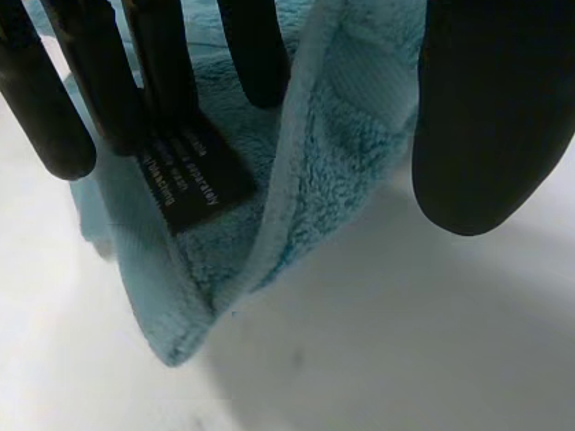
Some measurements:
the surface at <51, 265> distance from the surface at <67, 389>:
8.3 centimeters
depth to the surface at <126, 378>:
25.7 centimeters
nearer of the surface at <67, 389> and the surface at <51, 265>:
The surface at <67, 389>
